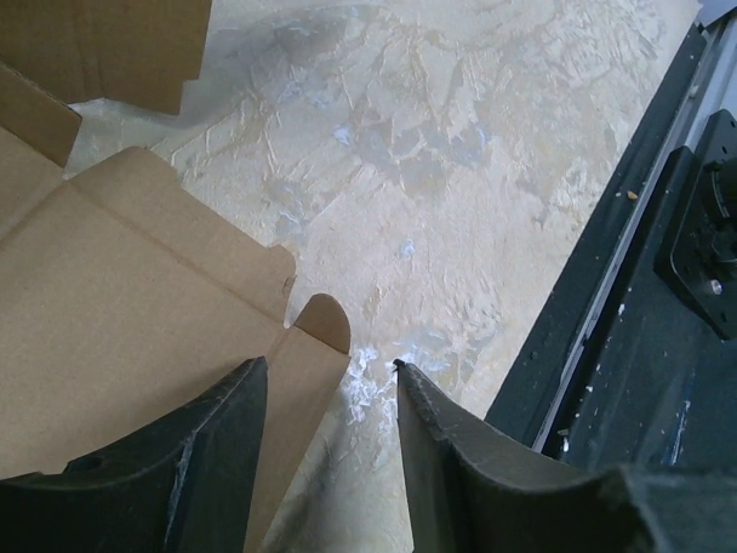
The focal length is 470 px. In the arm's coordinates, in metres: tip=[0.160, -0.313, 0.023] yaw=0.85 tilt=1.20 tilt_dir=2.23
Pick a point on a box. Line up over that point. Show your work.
Box: pixel (113, 297)
Going straight down, the gripper lands at: (312, 379)
Gap right in the picture ≈ -0.064 m
Gap up in the picture ≈ 0.020 m
Picture right, in the arm's axes = (cos(yaw), sin(yaw)) = (cos(0.85), sin(0.85)) = (0.660, 0.751)
Picture up, in the arm's axes = (-sin(yaw), cos(yaw)) = (-0.751, 0.660)
Move = gap right * picture right + gap up * picture up = -0.064 * (0.660, 0.751) + 0.020 * (-0.751, 0.660) = (-0.057, -0.035) m
Goal = tip + move = (0.160, -0.313) + (-0.057, -0.035) = (0.103, -0.348) m
Length of the move = sqrt((-0.057)^2 + (-0.035)^2) = 0.067 m
Lined up before the move (within 0.02 m)? 0.067 >= 0.02, so no
